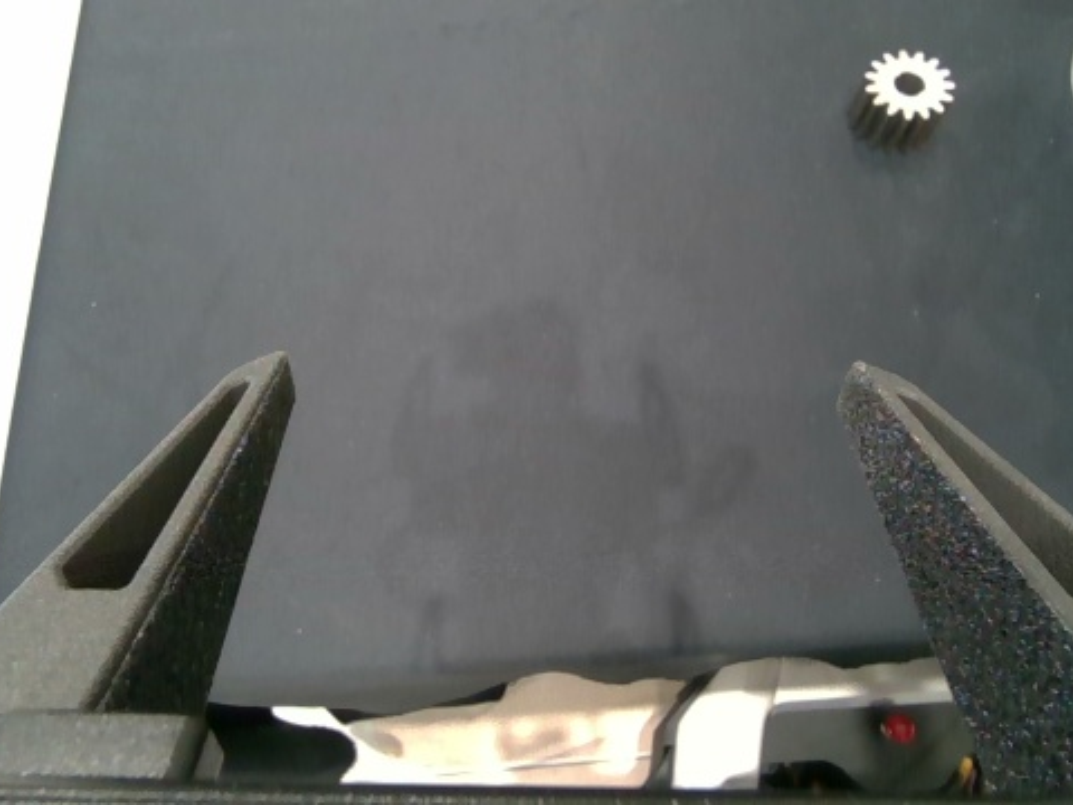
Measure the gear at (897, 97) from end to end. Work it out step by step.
True span ≈ 4.1 cm
Edges: (863, 80), (939, 118)
Span in pixels = √((939 − 863)² + (118 − 80)²) = 85 px
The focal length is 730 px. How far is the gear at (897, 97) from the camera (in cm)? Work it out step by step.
Distance from the camera = focal length × true span / span in pixels = 730 × 4.1 / 85 = 35.2 cm
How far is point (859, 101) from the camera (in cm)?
36.9
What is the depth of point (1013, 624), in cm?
8.1
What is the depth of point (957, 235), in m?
0.357
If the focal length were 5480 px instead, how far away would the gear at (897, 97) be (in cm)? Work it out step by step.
Distance from the camera = focal length × true span / span in pixels = 5480 × 4.1 / 85 = 264.3 cm
